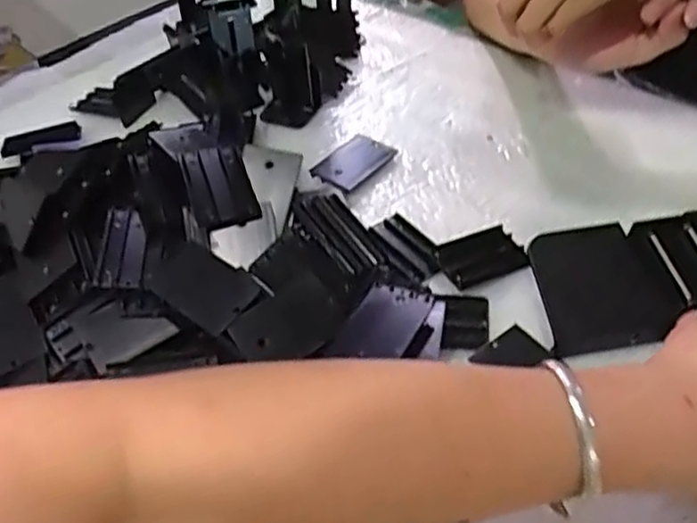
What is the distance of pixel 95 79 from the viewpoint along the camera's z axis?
57.2 cm

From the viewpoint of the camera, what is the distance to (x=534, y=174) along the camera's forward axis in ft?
1.570

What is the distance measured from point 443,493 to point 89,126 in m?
0.416

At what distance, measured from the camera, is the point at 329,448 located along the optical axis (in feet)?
0.715

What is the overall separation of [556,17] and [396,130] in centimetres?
13.7

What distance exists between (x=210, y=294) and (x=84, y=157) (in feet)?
0.436

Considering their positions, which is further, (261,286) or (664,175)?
(664,175)

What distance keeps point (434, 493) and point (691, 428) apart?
0.095m

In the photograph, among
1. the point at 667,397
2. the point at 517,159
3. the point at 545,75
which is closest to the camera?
the point at 667,397

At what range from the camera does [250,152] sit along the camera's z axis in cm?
41.6

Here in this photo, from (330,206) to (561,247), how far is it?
13.5 cm

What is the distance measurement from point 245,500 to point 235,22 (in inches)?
17.05

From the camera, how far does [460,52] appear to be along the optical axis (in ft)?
1.974

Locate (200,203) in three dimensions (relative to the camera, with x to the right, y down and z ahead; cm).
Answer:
(-8.5, -3.3, 40.3)

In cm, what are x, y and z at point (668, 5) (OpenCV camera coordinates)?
(18.7, -15.0, 41.3)

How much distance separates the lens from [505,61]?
1.934ft

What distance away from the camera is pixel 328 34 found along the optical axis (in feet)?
1.903

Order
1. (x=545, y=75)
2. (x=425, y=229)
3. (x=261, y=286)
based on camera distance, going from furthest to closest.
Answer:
(x=545, y=75)
(x=425, y=229)
(x=261, y=286)

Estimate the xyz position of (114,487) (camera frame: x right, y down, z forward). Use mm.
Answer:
(-65, 63, 197)

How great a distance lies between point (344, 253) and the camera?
39.9cm

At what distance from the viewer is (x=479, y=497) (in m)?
0.236

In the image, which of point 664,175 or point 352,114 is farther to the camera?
point 352,114
